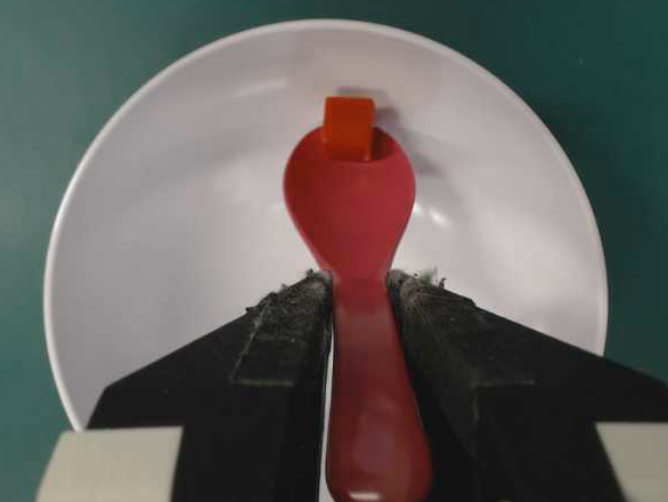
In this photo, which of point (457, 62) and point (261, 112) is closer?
point (457, 62)

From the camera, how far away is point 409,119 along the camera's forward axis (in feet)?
0.754

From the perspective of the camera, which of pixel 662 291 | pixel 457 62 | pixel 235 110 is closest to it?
pixel 457 62

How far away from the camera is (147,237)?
0.765 feet

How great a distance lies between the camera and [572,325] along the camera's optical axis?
0.203m

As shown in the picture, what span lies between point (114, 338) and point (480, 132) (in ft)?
0.411

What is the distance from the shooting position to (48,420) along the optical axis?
277 mm

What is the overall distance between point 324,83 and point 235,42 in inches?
1.26

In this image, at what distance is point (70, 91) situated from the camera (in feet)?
0.910

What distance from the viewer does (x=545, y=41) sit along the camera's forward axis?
0.859 feet

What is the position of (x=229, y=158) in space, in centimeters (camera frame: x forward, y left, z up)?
(24.2, 3.4, 3.0)

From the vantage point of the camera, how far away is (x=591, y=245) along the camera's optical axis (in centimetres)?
19.7

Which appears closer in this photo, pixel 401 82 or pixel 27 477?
pixel 401 82

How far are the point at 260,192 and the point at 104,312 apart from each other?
6.6 cm

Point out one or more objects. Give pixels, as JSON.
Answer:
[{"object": "spoon", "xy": [355, 223]}, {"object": "red block", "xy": [350, 127]}]

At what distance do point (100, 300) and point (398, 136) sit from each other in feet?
0.343

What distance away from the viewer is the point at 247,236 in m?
0.255

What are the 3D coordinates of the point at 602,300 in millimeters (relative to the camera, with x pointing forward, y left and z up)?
(196, -71, -13)
